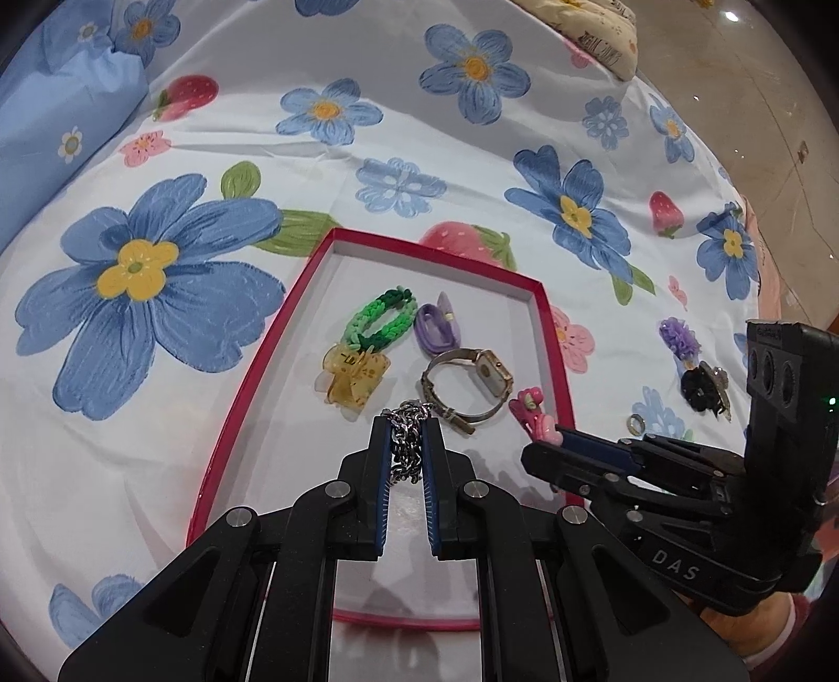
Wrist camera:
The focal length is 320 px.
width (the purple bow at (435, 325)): 1.3 inches
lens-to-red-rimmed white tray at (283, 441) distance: 7.0 inches
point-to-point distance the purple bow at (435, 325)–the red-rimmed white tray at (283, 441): 5.6 inches
